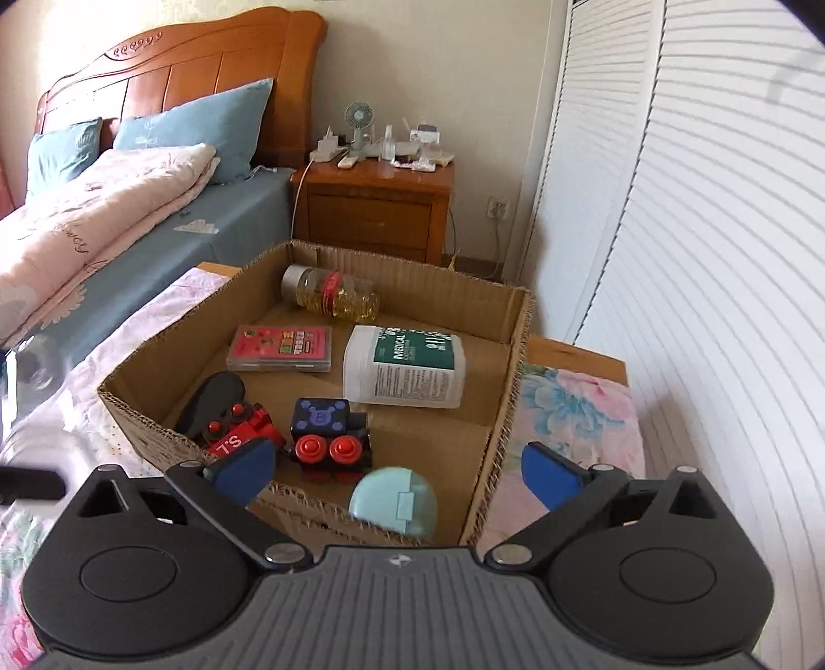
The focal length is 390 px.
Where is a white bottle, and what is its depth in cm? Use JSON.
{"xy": [391, 366], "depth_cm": 25.5}
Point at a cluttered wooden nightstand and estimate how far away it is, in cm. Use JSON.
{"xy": [374, 205], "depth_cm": 107.1}
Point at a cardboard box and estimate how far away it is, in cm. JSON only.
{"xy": [454, 447], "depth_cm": 26.0}
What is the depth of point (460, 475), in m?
0.244
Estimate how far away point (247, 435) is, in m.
0.231
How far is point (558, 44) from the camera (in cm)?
92.3
